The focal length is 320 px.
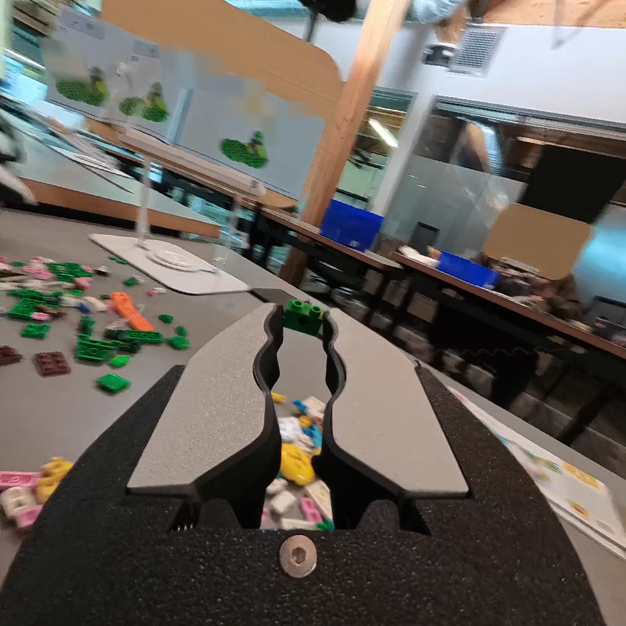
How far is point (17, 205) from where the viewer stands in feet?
1.62

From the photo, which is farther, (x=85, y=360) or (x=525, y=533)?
(x=85, y=360)

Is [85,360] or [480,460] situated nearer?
[480,460]

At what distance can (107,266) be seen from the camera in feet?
1.40

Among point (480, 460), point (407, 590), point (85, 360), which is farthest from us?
point (85, 360)

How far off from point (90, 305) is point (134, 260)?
0.602 feet

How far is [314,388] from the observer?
0.34 metres

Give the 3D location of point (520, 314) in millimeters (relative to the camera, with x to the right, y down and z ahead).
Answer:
(935, 19, 1492)

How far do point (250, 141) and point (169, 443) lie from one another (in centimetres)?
50.8

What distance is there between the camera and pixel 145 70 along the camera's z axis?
1.507ft

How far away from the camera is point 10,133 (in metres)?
0.53

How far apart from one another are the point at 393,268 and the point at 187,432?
6.216 ft

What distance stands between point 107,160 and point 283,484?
1182mm

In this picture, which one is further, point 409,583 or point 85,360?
point 85,360

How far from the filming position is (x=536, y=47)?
125.76 inches

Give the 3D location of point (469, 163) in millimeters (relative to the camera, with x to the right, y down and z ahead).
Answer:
(1677, -1595, 3674)

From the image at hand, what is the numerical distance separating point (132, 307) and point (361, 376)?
12.65 inches

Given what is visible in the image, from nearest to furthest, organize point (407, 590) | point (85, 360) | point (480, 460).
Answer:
point (407, 590)
point (480, 460)
point (85, 360)

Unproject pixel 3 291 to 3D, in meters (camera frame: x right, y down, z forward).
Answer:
(-0.284, -0.019, 0.284)

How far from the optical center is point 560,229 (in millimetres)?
1345

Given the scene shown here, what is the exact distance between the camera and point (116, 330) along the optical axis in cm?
28.2

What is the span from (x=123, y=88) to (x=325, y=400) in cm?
50.3

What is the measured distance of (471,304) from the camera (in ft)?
5.24
